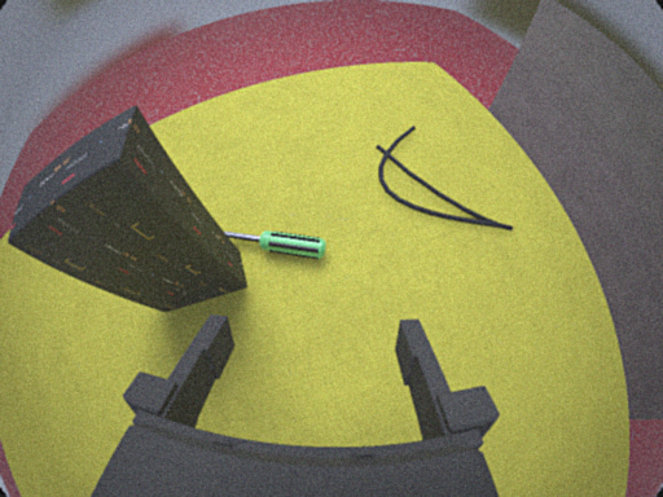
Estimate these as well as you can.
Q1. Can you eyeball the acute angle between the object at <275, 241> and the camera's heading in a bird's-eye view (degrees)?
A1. 84

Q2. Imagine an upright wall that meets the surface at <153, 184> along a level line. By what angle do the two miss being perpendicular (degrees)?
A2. 90

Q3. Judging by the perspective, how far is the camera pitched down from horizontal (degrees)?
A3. 67

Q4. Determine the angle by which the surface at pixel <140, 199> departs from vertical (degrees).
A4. 0

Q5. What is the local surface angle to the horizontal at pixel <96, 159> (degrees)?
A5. 0

